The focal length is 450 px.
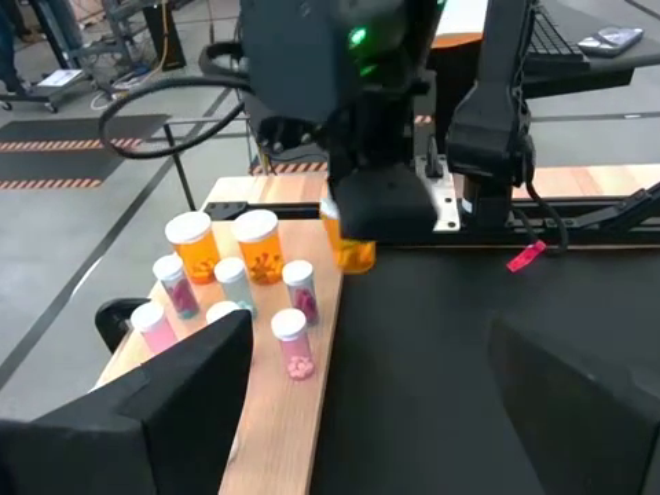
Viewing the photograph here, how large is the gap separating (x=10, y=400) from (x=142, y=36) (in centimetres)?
382.1

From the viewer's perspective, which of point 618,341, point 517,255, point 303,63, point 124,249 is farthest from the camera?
point 124,249

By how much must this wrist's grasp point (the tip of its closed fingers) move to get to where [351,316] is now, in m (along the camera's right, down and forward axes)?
(0.012, 0.054, 0.364)

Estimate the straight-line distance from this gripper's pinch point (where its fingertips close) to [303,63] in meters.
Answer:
0.14

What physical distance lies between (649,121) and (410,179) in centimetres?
281.0

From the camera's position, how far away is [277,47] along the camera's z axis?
20.6cm

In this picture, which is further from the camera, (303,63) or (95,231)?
(95,231)

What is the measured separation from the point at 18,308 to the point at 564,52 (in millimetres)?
2081

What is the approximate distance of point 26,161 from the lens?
2936 millimetres

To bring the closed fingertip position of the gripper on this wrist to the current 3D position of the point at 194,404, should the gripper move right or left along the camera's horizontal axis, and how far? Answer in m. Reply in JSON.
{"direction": "left", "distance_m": 0.032}

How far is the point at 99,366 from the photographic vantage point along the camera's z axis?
1536 millimetres

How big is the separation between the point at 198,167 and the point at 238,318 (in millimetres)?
2677

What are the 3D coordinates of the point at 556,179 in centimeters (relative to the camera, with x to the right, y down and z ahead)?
(31.3, -9.4, 61.3)

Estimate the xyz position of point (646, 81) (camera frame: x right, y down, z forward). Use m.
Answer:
(2.007, -1.049, 2.796)

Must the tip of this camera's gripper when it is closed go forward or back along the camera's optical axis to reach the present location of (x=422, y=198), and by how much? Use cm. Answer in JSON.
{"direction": "forward", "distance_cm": 16.6}

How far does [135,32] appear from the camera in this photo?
4.14m

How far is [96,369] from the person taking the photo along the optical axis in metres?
1.53

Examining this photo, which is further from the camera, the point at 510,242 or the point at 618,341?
the point at 510,242

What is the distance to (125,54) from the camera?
3.93 meters

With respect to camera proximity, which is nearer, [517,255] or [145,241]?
[517,255]

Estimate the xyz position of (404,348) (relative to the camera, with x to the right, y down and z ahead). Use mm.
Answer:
(73, 99, 434)

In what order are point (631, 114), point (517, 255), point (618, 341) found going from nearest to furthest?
point (618, 341), point (517, 255), point (631, 114)

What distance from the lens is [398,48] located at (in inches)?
9.73

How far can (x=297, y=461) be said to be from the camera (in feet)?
1.04

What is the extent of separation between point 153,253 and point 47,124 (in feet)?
7.14

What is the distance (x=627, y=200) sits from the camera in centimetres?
49.2

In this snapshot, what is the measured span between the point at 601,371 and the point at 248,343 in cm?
6.9
